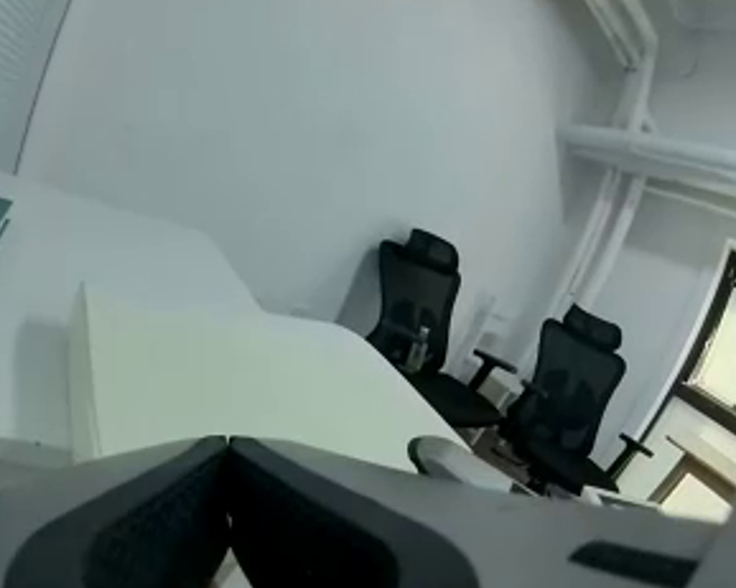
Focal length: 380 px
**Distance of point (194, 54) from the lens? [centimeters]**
That's 112.9 cm.

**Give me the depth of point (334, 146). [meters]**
About 1.621 m.

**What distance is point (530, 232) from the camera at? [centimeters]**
Close to 269.8 cm.

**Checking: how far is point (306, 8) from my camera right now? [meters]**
Maybe 1.317 m.

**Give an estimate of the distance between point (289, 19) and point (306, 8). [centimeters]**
Approximately 9.7 cm.

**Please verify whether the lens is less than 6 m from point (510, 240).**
Yes.

